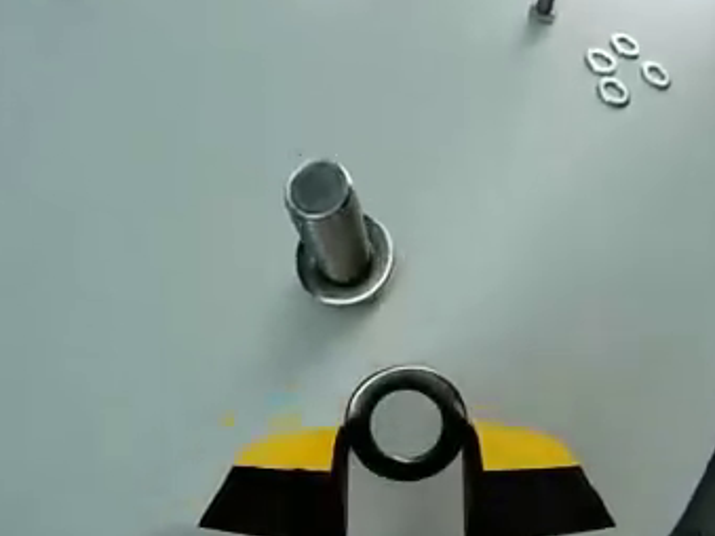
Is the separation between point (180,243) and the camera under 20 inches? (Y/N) Y
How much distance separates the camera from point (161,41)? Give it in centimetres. Around 24.3 centimetres.
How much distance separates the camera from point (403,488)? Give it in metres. Estimated at 0.153 metres.
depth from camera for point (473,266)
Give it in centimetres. Close to 17.6 centimetres.
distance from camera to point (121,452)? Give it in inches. I'd say 6.6 inches.
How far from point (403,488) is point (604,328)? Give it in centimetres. ~10.1 centimetres
